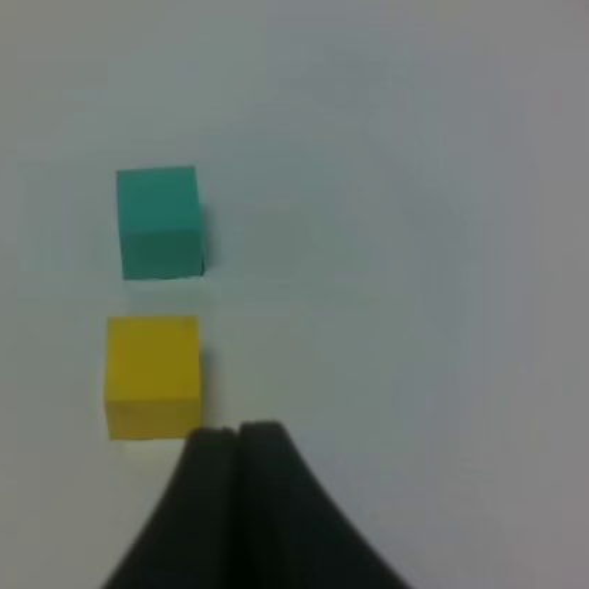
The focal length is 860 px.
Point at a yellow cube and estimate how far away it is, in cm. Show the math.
Pixel: (152, 382)
Edges: (153, 317), (153, 437)
Span in pixels = 437 − 317 = 120 px
True span ≈ 5.3 cm
Depth = focal length × true span ÷ span in pixels = 860 × 5.3 ÷ 120 = 38.0 cm
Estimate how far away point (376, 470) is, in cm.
38.1
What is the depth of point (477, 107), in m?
0.529
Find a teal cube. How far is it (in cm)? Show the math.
Pixel: (159, 212)
Edges: (157, 169), (163, 278)
Span in pixels = √((163 − 157)² + (278 − 169)²) = 109 px
True span ≈ 5.5 cm
Depth = focal length × true span ÷ span in pixels = 860 × 5.5 ÷ 109 = 43.4 cm
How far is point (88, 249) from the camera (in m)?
0.453
